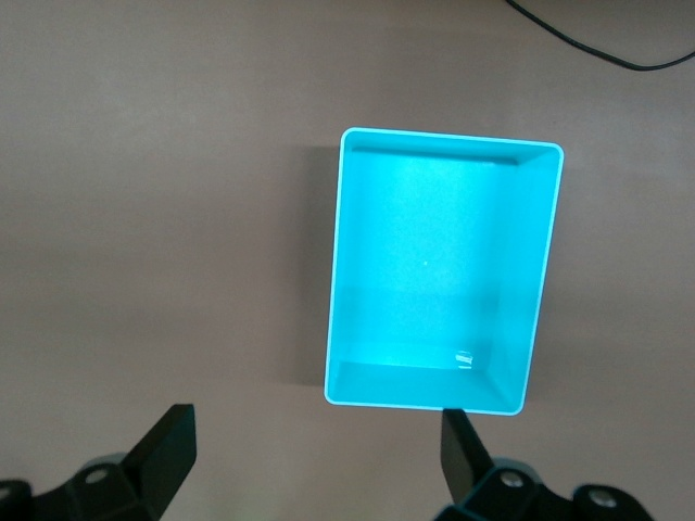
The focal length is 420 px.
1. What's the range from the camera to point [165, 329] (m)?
I'd estimate 0.594 metres.
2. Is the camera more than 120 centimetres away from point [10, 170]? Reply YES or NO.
NO.
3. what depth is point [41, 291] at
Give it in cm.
58.4 centimetres from the camera.
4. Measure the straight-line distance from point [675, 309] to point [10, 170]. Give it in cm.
Estimated: 93.5 centimetres.
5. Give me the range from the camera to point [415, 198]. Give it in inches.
Roughly 22.2 inches from the viewpoint.
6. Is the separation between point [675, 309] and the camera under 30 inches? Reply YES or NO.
YES.
